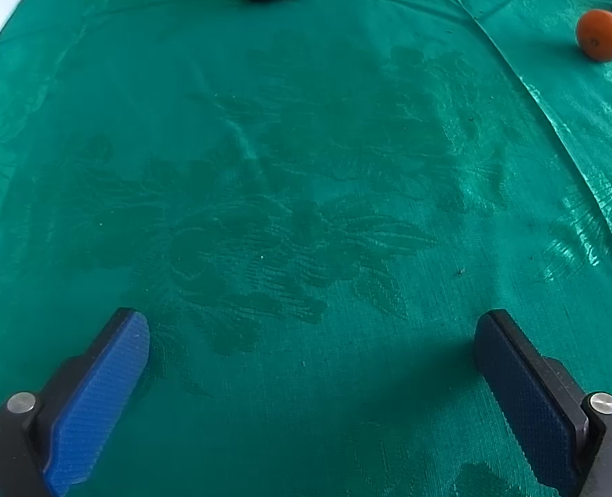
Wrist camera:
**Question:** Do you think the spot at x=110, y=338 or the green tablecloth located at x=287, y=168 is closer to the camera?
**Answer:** spot at x=110, y=338

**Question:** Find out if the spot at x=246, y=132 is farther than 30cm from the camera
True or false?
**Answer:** False

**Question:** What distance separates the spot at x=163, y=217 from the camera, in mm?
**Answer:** 141

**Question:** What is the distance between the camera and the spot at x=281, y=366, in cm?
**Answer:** 11.5

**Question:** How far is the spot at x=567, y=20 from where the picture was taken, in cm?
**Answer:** 22.2

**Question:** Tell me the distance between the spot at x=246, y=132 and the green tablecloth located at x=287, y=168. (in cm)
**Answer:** 2.6

